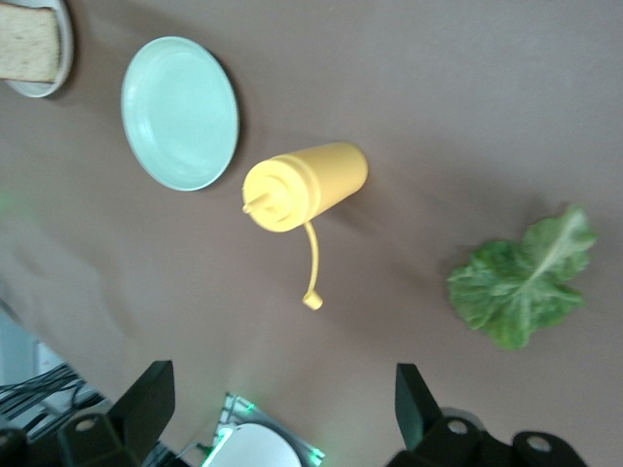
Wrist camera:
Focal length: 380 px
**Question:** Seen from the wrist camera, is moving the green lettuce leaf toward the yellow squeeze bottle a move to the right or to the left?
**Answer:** Left

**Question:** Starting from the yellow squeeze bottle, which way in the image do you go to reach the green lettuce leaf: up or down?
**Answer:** Down

